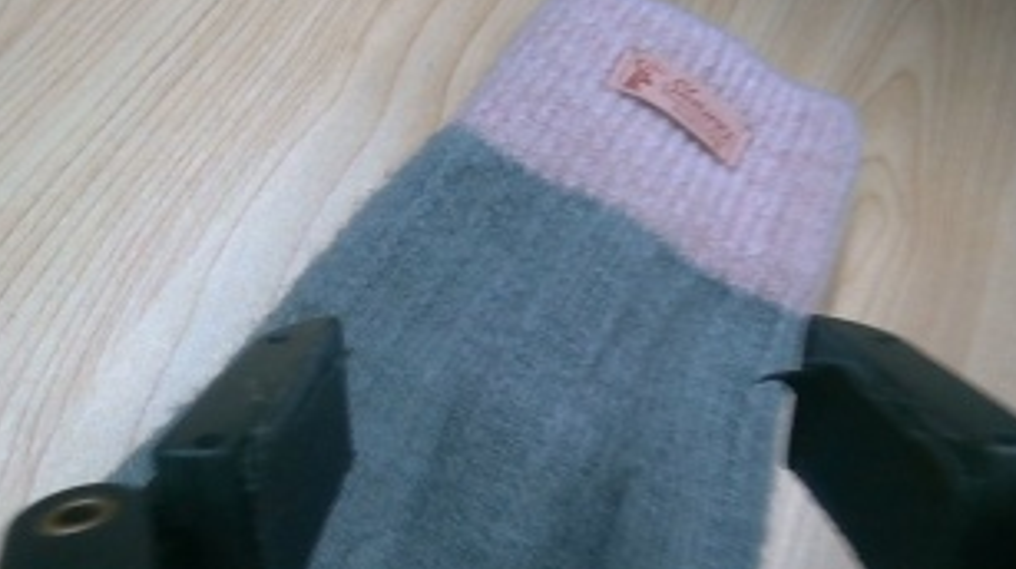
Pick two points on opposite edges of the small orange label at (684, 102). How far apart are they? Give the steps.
True size ≈ 3.2 cm
Edge pixels: (620, 59), (746, 144)
Apparent size = √((746 − 620)² + (144 − 59)²) = 152 px
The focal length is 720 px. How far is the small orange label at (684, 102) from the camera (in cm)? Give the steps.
Distance = focal length × true size / apparent size = 720 × 3.2 / 152 = 15.2 cm
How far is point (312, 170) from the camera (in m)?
0.18
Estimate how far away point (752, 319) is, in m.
0.15
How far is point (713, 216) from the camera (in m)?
0.15
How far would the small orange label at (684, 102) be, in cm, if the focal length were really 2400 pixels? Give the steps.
Distance = focal length × true size / apparent size = 2400 × 3.2 / 152 = 50.5 cm
